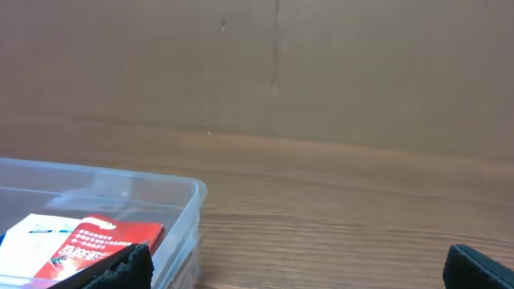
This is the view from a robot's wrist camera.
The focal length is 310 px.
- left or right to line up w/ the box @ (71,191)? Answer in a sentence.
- Relative to the gripper, the box @ (71,191) is on the left.
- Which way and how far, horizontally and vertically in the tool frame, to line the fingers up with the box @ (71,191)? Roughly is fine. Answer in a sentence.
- It's 0.23 m to the left and 0.10 m down in the gripper's frame.
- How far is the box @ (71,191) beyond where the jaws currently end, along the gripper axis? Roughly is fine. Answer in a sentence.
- In the pointing direction, the distance still to close between the jaws and the box @ (71,191) is 0.20 m.
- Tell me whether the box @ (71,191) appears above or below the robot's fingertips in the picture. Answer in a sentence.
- In the picture, the box @ (71,191) is above the robot's fingertips.
